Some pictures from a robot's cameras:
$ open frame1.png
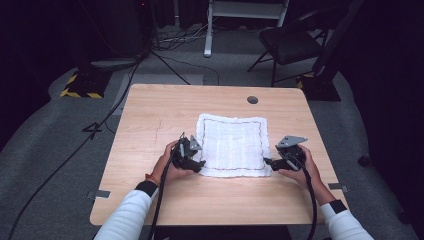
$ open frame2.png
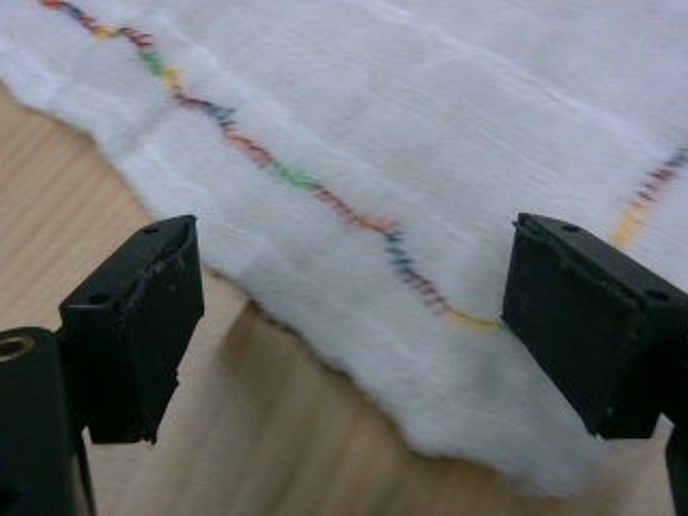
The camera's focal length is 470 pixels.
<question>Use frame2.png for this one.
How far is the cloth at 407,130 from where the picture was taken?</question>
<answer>Roughly 127 millimetres.</answer>
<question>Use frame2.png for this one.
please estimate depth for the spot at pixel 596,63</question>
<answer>The camera is 129 millimetres from the spot at pixel 596,63.</answer>
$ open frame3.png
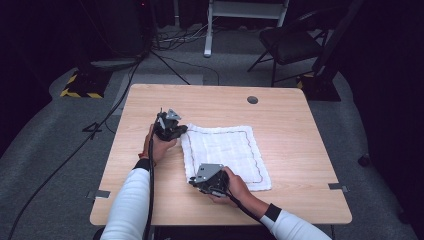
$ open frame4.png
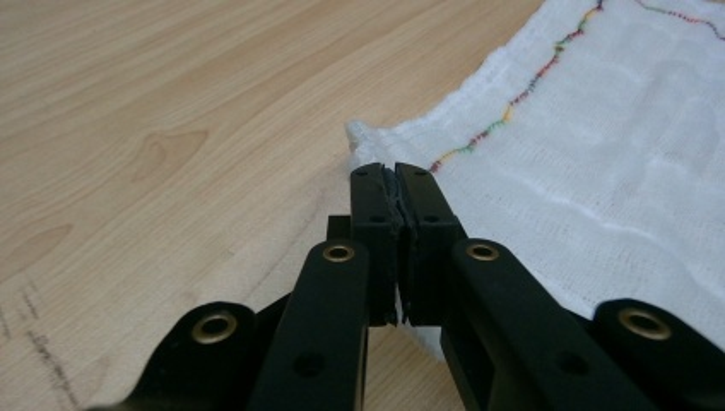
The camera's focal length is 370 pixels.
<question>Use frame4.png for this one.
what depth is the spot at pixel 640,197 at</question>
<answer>It's 163 millimetres away.</answer>
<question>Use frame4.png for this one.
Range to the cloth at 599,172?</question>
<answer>Around 169 millimetres.</answer>
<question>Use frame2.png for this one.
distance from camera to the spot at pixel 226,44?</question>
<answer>That's 142 millimetres.</answer>
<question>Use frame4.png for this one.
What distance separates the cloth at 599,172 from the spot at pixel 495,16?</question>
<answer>It comes to 117 millimetres.</answer>
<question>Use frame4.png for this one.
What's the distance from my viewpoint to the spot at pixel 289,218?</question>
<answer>The depth is 153 millimetres.</answer>
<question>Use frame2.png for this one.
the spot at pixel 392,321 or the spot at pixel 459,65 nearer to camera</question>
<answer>Should be the spot at pixel 392,321.</answer>
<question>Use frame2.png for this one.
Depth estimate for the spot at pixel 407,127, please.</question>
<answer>It's roughly 127 millimetres from the lens.</answer>
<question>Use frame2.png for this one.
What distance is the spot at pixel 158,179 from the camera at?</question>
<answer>Somewhere near 127 millimetres.</answer>
